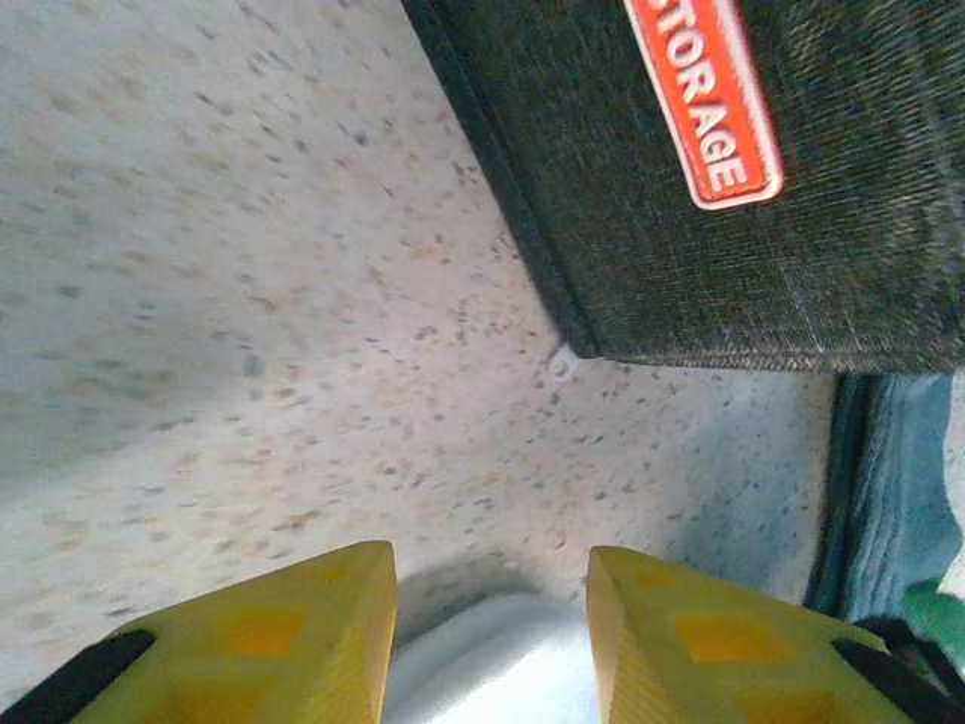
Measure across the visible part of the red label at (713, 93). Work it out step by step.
True span: about 1.8 cm
Opposite edges: (664, 110), (757, 79)
Span in pixels = sqrt((757 - 664)^2 + (110 - 79)^2) = 98 px
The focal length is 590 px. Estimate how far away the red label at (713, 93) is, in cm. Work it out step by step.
Depth = focal length * true span / span in pixels = 590 * 1.8 / 98 = 10.8 cm
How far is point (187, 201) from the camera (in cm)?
12.9
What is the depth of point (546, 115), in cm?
13.3
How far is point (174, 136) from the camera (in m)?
0.127
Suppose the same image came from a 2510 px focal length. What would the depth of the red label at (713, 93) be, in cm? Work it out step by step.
Depth = focal length * true span / span in pixels = 2510 * 1.8 / 98 = 46.1 cm
